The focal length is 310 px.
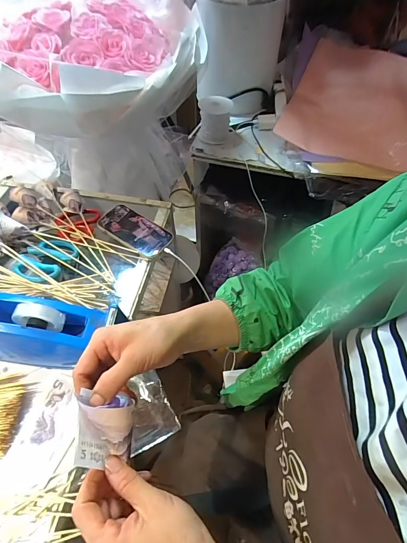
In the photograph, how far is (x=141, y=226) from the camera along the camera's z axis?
59.9cm

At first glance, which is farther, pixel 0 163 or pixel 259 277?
pixel 0 163

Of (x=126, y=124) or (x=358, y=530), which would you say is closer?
(x=358, y=530)

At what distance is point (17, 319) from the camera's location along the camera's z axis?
1.330ft

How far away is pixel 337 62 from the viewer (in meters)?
0.971

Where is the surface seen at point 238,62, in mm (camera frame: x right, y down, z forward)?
(99, -592, 871)

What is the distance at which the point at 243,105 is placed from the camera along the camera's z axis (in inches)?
35.46

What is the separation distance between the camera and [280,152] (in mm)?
786

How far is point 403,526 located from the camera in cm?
17.8

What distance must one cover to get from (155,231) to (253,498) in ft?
1.483

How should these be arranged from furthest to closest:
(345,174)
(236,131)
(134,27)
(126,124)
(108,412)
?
(236,131) > (345,174) > (126,124) > (134,27) > (108,412)

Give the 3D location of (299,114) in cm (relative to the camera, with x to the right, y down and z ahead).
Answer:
(26.5, -43.2, 84.7)

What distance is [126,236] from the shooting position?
0.586 m

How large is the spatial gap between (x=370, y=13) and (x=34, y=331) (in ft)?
4.948

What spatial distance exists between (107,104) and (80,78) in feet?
0.196

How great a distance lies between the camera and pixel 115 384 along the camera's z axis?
0.907ft

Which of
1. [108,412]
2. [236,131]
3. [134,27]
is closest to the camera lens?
[108,412]

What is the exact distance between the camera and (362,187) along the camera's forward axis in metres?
0.697

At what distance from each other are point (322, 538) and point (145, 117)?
0.709 m

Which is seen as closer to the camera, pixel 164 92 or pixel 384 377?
pixel 384 377

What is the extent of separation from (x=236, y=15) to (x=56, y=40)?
413mm

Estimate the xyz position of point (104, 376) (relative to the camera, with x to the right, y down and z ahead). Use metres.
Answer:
(-0.089, 0.095, 0.278)

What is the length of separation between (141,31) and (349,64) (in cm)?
73.8
